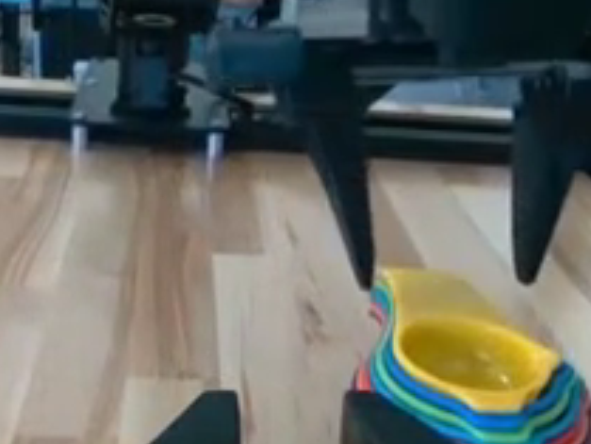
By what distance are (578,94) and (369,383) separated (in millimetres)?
131

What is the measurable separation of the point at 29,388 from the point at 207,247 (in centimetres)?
18.7

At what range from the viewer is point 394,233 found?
62.1 centimetres

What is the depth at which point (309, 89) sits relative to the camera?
0.331 m

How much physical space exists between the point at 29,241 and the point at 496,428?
1.126 feet

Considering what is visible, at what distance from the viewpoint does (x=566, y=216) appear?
2.266ft

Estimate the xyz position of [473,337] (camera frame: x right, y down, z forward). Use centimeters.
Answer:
(6.6, 4.4, 35.0)

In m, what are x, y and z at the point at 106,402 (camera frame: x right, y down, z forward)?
(-0.085, 0.081, 0.400)

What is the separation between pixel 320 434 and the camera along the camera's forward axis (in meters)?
0.396

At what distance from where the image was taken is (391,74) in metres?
0.342

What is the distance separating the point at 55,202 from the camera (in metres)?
0.611

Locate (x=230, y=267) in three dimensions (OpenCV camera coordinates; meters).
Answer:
(-0.040, 0.027, 0.544)

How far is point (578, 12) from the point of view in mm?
292

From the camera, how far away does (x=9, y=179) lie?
64.1 cm

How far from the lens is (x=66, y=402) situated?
0.396m

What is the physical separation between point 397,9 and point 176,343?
208 millimetres
